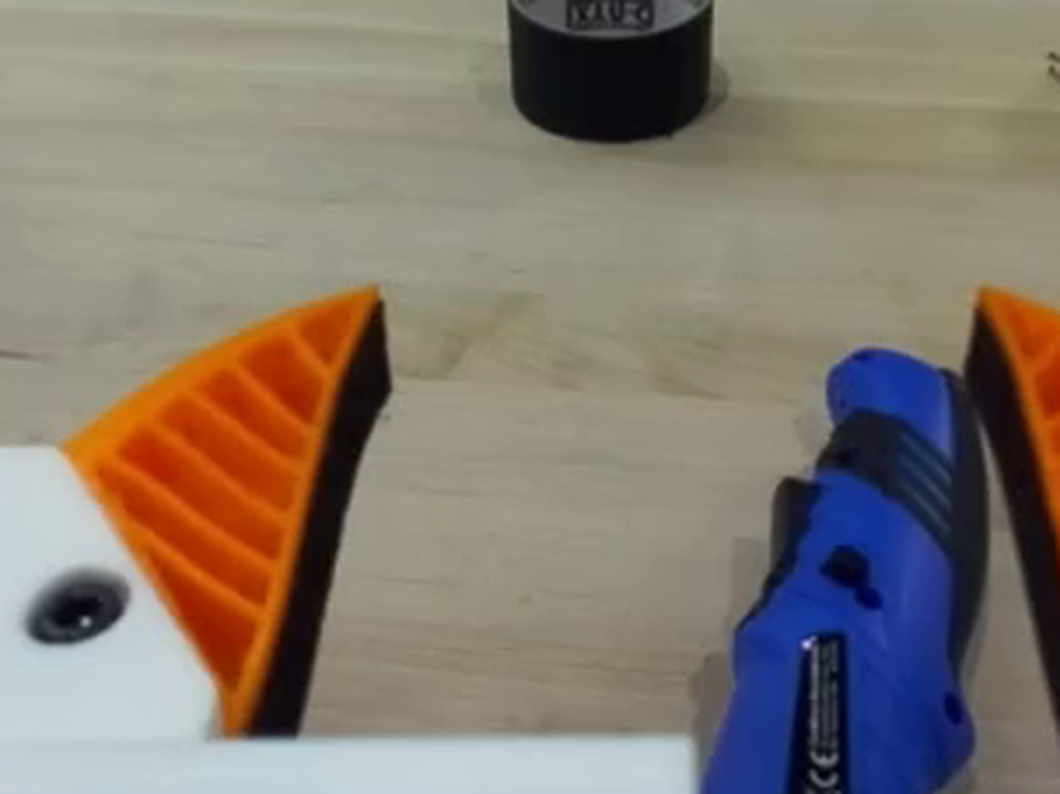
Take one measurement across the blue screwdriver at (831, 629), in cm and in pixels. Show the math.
True span ≈ 5.2 cm
Endpoints: (745, 612), (965, 656)
Apparent span = √((965 - 745)² + (656 - 612)²) = 224 px
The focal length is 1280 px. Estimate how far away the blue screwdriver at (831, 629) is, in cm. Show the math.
Distance = focal length · true span / apparent span = 1280 · 5.2 / 224 = 29.7 cm
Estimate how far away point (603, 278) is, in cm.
45.1
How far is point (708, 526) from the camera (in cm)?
36.3
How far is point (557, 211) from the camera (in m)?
0.480
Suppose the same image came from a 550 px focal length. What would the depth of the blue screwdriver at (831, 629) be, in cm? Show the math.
Distance = focal length · true span / apparent span = 550 · 5.2 / 224 = 12.8 cm
